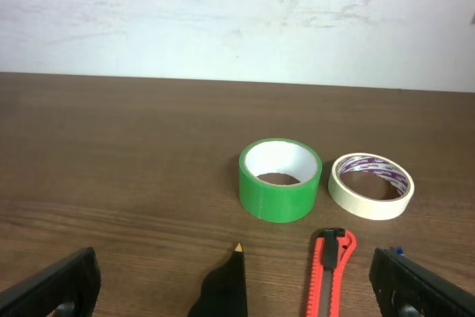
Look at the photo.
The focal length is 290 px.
To crop this photo so the white roll located at (374, 210) stays in but the green roll located at (278, 202) is cut off, which side should I trim from, left or right? -> left
The arm nudges the green roll located at (278, 202) directly toward the white roll located at (374, 210). In which image direction does the green roll located at (278, 202) move, right or left? -> right
